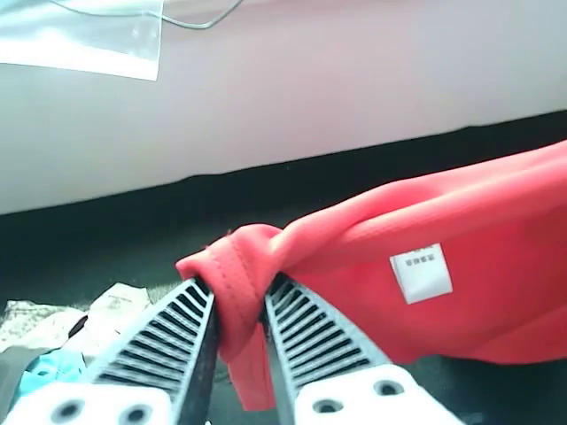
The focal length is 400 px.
Measured from the camera, the spot at pixel [287, 47] is 52 cm away.
Along the camera's viewing axis, the spot at pixel [459, 158] is 58 cm out.
The camera is separated from the spot at pixel [427, 76] by 54 cm.
From the lens, the spot at pixel [483, 133] is about 60 cm away.
The 3D distance between the spot at pixel [319, 401] and the spot at pixel [221, 225] comes to 49 cm.
A string stretched from the spot at pixel [427, 76] to the spot at pixel [483, 133] would measure 14 cm.
Depth-wise, of the spot at pixel [221, 225] and the spot at pixel [319, 401], the nearer is the spot at pixel [319, 401].
